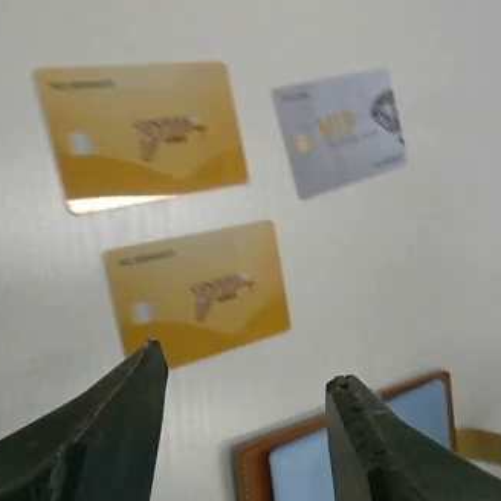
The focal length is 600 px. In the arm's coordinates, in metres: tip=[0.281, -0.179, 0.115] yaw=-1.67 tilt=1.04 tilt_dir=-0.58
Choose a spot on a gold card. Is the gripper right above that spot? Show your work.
Gold card: pixel (200, 294)
Going straight down, the gripper lands at: (91, 361)
Offset right in the picture ~ 0.049 m
Offset up in the picture ~ 0.027 m
Picture right, in the arm's axes = (cos(yaw), sin(yaw)) = (cos(-1.67), sin(-1.67)) = (-0.099, -0.995)
Picture up, in the arm's axes = (-sin(yaw), cos(yaw)) = (0.995, -0.099)
Move = offset right * picture right + offset up * picture up = 0.049 * (-0.099, -0.995) + 0.027 * (0.995, -0.099) = (0.022, -0.051) m
New position = tip + move = (0.281, -0.179) + (0.022, -0.051) = (0.303, -0.230) m
Length of the move = sqrt(0.022**2 + (-0.051)**2) = 0.056 m
Lined up (within 0.02 m)? 0.056 >= 0.02, so no
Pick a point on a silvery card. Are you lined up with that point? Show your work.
Silvery card: pixel (339, 121)
Going straight down, the gripper lands at: (91, 361)
Offset right in the picture ~ 0.130 m
Offset up in the picture ~ 0.116 m
Picture right, in the arm's axes = (cos(yaw), sin(yaw)) = (cos(-1.67), sin(-1.67)) = (-0.099, -0.995)
Picture up, in the arm's axes = (-sin(yaw), cos(yaw)) = (0.995, -0.099)
Move = offset right * picture right + offset up * picture up = 0.130 * (-0.099, -0.995) + 0.116 * (0.995, -0.099) = (0.103, -0.141) m
New position = tip + move = (0.281, -0.179) + (0.103, -0.141) = (0.384, -0.320) m
Length of the move = sqrt(0.103**2 + (-0.141)**2) = 0.175 m
Lined up (within 0.02 m)? 0.175 >= 0.02, so no
